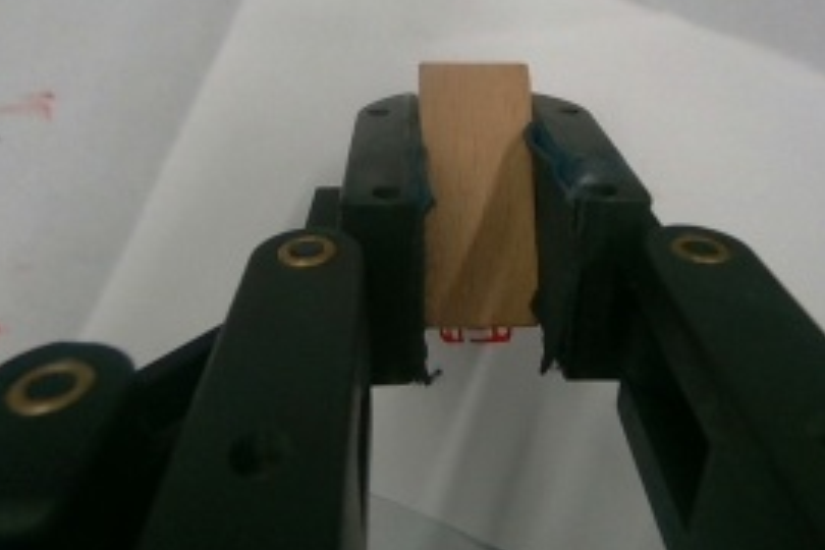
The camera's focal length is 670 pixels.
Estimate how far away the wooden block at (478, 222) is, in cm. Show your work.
Actual size ~ 3.8 cm
Edges: (474, 67), (482, 326)
Size in pixels = sqrt((482 - 474)**2 + (326 - 67)**2) = 259 px
Distance from the camera = focal length * actual size / size in pixels = 670 * 3.8 / 259 = 9.8 cm
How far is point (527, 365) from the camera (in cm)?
11.8
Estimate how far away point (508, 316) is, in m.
0.094
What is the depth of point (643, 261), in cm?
7.8
